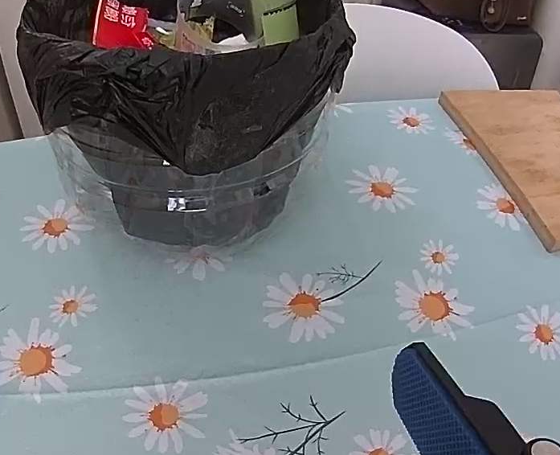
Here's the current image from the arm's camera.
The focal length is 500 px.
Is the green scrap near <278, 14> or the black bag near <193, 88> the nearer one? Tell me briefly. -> It looks like the black bag is nearer.
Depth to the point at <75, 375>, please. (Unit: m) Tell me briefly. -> Its depth is about 0.313 m.
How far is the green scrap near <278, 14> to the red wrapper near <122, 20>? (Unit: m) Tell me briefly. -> roughly 0.144 m
